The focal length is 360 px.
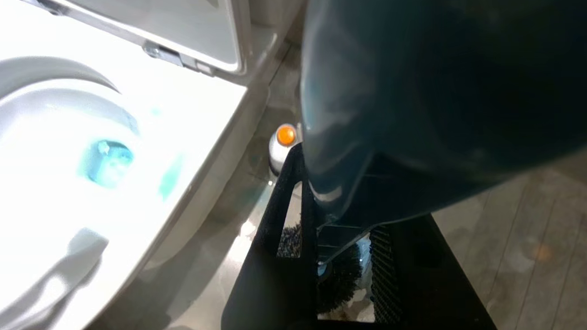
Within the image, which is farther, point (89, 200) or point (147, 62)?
point (89, 200)

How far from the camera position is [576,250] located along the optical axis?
85.5 cm

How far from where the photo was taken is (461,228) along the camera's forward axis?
0.843 meters

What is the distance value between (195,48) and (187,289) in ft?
1.876

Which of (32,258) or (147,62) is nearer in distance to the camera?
(147,62)

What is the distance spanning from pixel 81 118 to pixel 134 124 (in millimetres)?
127

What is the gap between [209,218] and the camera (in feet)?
2.821

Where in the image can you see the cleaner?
(285,147)

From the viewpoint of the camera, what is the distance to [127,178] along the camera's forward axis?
0.452 meters

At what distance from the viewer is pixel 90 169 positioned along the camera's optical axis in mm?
634

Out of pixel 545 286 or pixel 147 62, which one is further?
pixel 545 286

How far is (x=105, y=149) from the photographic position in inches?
25.22

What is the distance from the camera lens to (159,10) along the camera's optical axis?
0.385 m

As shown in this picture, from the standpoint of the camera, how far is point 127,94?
18.63 inches

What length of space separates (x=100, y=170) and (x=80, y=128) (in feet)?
0.271

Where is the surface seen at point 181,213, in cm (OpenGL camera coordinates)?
(-14.2, -6.1, -46.0)

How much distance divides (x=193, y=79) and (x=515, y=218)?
2.703ft

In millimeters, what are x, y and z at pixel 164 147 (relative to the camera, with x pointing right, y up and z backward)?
(-164, 22, -462)
